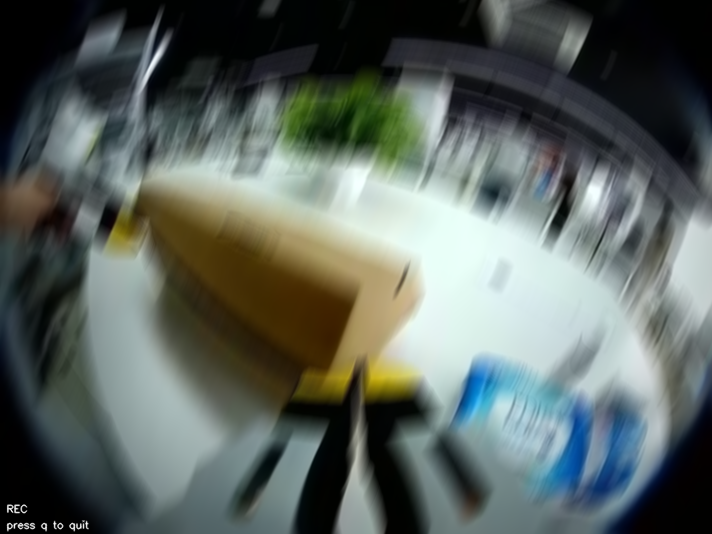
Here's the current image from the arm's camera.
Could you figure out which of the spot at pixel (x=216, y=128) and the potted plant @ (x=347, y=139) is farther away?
The spot at pixel (x=216, y=128).
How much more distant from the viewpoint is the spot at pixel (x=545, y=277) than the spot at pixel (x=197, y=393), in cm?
Roughly 28.6 centimeters.
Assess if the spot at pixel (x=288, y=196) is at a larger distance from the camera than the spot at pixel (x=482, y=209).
No.
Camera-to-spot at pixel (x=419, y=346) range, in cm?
Roughly 25.5 centimeters.
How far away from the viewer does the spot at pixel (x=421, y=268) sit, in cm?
Roughly 39.5 centimeters.
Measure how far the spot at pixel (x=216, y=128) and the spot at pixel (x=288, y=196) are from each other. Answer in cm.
Roughly 584.2 centimeters.
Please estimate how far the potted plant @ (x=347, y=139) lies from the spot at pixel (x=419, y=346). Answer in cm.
Roughly 46.9 centimeters.
